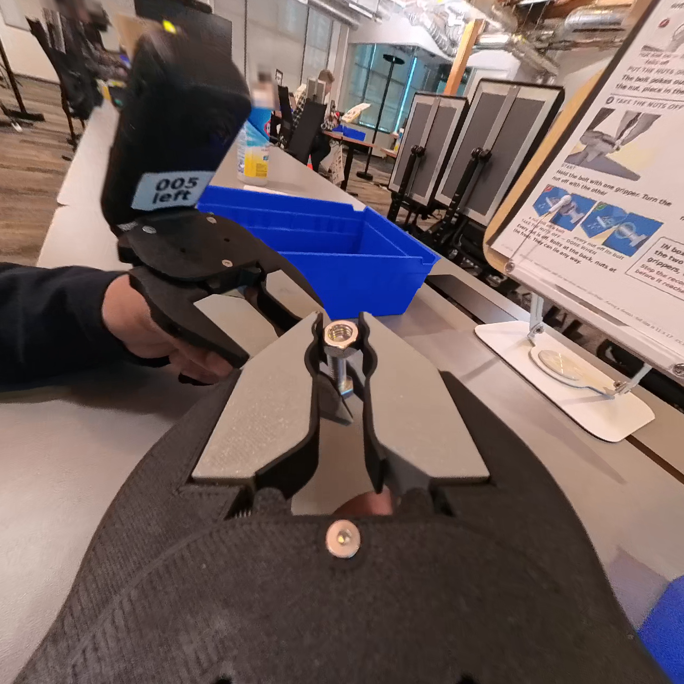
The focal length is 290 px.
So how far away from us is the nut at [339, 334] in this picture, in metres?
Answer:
Approx. 0.128 metres.
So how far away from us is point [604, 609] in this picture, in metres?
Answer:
Approx. 0.045 metres.
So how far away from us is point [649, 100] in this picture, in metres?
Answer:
Approx. 0.281 metres.
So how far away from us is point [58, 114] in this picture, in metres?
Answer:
Approx. 3.859 metres.
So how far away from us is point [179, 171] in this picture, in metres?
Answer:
Approx. 0.146 metres.
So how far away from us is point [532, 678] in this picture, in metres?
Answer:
Approx. 0.037 metres.
